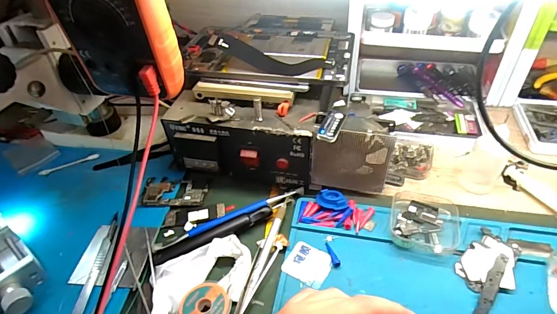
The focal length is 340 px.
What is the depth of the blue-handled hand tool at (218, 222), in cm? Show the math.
Opposite edges: (152, 248), (303, 187)
Actual span across the view: about 17.4 cm
Span in pixels = sqrt((303 - 152)^2 + (248 - 187)^2) = 163 px
Depth = focal length * actual span / span in pixels = 340 * 17.4 / 163 = 36.3 cm
